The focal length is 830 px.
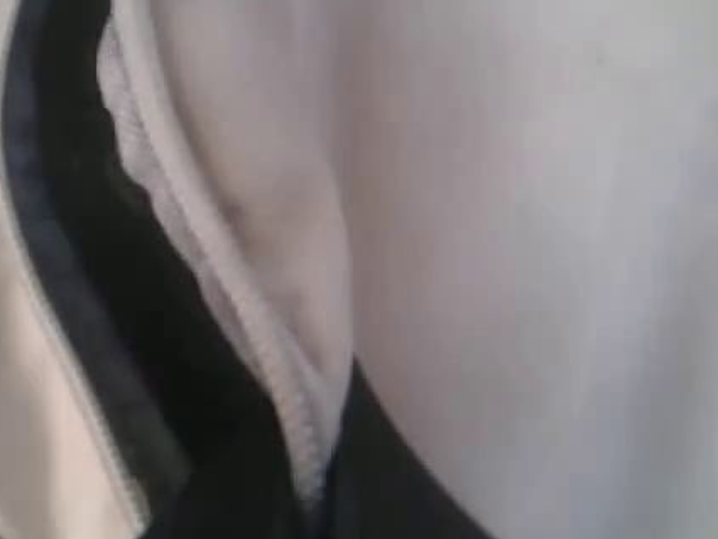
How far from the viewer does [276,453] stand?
90mm

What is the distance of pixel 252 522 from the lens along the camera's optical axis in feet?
0.254

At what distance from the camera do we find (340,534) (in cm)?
7.7

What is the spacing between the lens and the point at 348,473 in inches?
3.40

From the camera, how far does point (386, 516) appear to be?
7.9cm

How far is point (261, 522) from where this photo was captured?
0.254ft

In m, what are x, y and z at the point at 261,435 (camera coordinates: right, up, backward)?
(-0.011, -0.018, -0.093)

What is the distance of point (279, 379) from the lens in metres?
0.104

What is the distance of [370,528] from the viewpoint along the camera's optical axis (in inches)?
3.04

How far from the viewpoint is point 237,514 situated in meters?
0.079
